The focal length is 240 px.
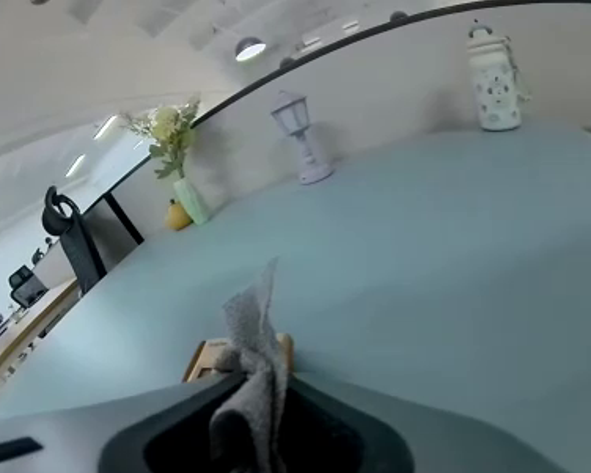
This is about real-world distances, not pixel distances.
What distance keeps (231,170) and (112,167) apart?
6176 millimetres

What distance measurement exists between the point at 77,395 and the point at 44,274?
1986 millimetres

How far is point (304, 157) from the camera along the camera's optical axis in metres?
0.489

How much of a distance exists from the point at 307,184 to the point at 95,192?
23.386ft

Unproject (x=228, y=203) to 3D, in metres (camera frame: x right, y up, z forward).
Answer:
(-0.189, 0.096, 0.656)

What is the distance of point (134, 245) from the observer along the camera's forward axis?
0.859m

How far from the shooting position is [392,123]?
19.89 inches

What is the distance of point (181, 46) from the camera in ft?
11.772

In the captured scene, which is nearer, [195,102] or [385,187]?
[385,187]

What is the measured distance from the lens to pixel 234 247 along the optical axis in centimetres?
36.3

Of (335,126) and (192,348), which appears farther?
(335,126)

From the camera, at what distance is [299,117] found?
1.418 ft

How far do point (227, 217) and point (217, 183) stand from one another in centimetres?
18.9

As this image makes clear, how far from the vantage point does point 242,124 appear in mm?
566

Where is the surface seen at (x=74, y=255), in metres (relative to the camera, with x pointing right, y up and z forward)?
(-0.929, -0.066, 0.754)

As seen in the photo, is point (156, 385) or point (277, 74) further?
point (277, 74)

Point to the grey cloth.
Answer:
(253, 371)

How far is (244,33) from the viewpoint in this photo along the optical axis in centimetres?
415.5
